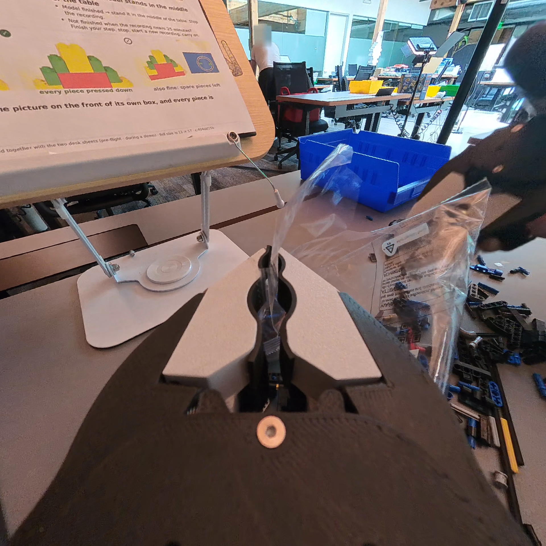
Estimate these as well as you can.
camera to the spot at pixel [375, 118] distance pls
A rough figure will do. -> 278 cm.
depth from camera for the spot at pixel [182, 509]
A rough figure will do. -> 4 cm.
Please report the distance between the lens and the spot at pixel [394, 271]. A rough figure will do. -> 17 cm.
